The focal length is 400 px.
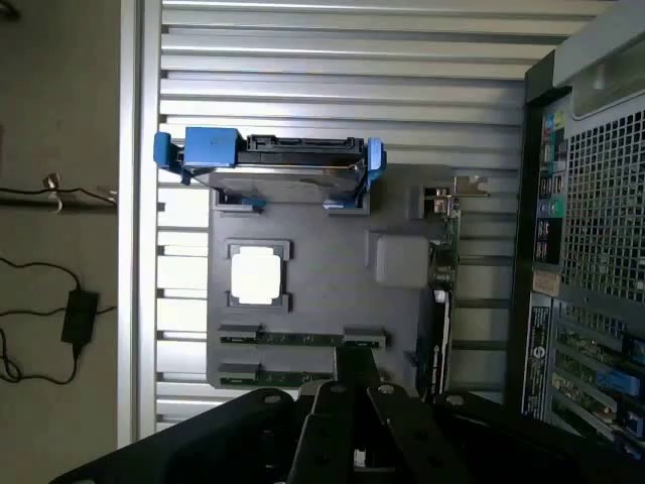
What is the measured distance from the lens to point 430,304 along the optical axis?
289 mm

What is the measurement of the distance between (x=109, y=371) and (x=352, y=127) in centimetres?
126.0

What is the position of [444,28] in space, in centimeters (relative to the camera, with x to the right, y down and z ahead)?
(11.1, -19.6, 35.4)

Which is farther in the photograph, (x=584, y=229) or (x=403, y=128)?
(x=403, y=128)

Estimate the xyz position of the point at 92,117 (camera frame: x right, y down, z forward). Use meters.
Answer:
(-0.716, -0.403, 1.226)

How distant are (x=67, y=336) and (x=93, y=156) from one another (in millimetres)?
573

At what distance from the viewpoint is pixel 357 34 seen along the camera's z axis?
0.357 meters

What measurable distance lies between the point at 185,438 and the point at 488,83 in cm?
37.4

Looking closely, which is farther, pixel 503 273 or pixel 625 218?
pixel 503 273

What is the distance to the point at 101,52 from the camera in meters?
1.222

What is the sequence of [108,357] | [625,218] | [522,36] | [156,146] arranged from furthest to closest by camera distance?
1. [108,357]
2. [522,36]
3. [625,218]
4. [156,146]

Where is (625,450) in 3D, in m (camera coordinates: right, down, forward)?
(0.175, 0.117, 0.227)

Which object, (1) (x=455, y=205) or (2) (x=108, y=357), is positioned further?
(2) (x=108, y=357)

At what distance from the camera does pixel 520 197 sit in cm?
33.8

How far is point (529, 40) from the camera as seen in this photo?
0.351 metres

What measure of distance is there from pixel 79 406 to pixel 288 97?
136.1cm

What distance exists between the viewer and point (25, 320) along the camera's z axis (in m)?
1.271

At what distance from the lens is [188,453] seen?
8.3 centimetres

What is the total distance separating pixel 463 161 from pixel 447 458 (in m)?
0.322

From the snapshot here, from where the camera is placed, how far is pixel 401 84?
1.170 feet

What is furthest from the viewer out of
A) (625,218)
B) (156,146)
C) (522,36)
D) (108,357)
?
(108,357)

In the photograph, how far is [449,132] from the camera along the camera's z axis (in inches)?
14.03

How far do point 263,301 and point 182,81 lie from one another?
21.5 centimetres
